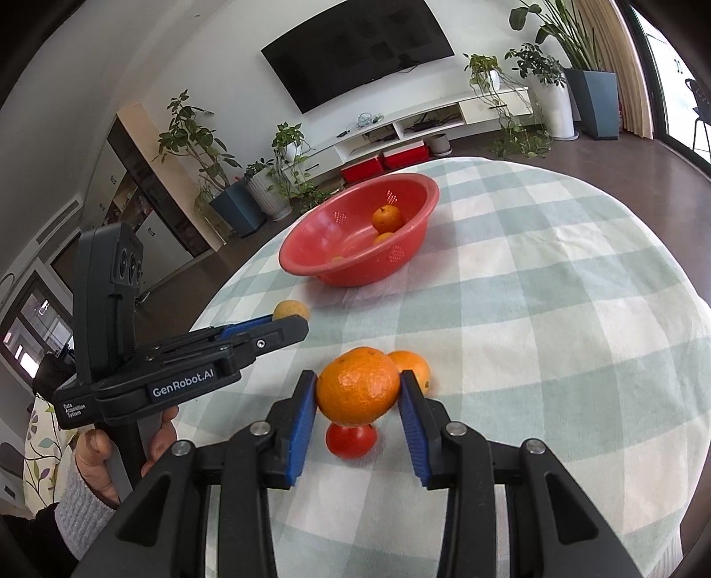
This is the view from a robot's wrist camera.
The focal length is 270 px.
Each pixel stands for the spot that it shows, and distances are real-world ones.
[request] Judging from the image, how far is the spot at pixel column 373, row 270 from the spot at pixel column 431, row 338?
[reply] The distance separating the spot at pixel column 373, row 270 and the spot at pixel column 431, row 338 is roughly 9.0 centimetres.
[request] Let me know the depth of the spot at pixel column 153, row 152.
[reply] The camera is separated from the spot at pixel column 153, row 152 by 202.8 centimetres.
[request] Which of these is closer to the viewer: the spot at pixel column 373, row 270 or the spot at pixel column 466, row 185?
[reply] Of the spot at pixel column 373, row 270 and the spot at pixel column 466, row 185, nearest the camera position is the spot at pixel column 373, row 270.
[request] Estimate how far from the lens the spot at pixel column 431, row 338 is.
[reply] The image puts the spot at pixel column 431, row 338 at a depth of 20.2 centimetres.
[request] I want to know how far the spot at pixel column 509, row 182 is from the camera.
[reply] The spot at pixel column 509, row 182 lies at roughly 30.2 centimetres from the camera.
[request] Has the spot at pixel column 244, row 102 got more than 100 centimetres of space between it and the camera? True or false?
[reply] True
